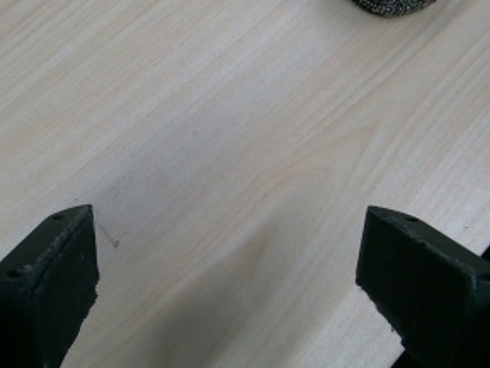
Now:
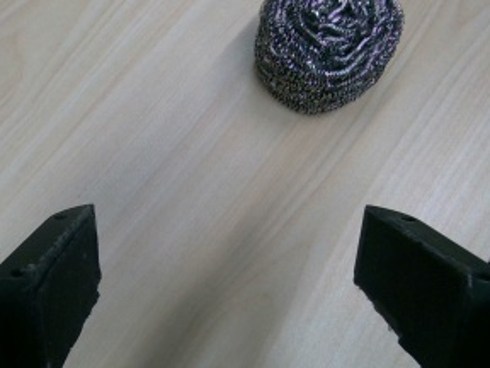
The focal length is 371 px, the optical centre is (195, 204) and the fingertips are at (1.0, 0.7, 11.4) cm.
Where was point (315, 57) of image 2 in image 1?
out of view
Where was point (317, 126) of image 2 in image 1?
[386, 29]
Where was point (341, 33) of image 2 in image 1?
out of view
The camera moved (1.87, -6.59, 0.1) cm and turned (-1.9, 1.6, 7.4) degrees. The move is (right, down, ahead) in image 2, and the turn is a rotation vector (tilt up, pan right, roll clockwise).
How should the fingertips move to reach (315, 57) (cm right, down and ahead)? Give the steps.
Same point in image 1: out of view, so can't triangulate
Depth by eye ~ 14.6 cm
Right of the camera = (x - centre x) * depth / focal length = (315 - 195) * 14.6 / 371 = 4.7 cm
Down from the camera = (y - centre y) * depth / focal length = (57 - 204) * 14.6 / 371 = -5.8 cm
From the fingertips = (right, down, depth) - fingertips = (4.7, -5.8, 14.6) - (1.0, 0.7, 11.4) = (3.7, -6.5, 3.2) cm
Between the fingers? no
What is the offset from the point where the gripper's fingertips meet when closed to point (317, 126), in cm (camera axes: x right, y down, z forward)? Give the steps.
Same point in image 1: (386, 29)
Lens distortion: small
With the camera's turn undone = (386, 29) rotated by (1.9, -1.6, -7.4) degrees = (351, -7)
Parallax in y = -7 - 126 = -133 px
Pixels from centre = -7 - 204 = -211 px
Depth = (focal length * move down - pixels from centre * move ahead) / parallax = (371 * (-6.59) - (-211) * 0.1) / (-133) = (-2444.89 - (-21.1)) / (-133) = -2423.79 / (-133) = 18.2 cm
Right of the camera = (x - centre x) * depth / focal length = (317 - 195) * 18.2 / 371 = 6.0 cm
Down from the camera = (y - centre y) * depth / focal length = (126 - 204) * 18.2 / 371 = -3.8 cm
From the fingertips = (right, down, depth) - fingertips = (6.0, -3.8, 18.2) - (1.0, 0.7, 11.4) = (5.0, -4.5, 6.8) cm
Between the fingers? no
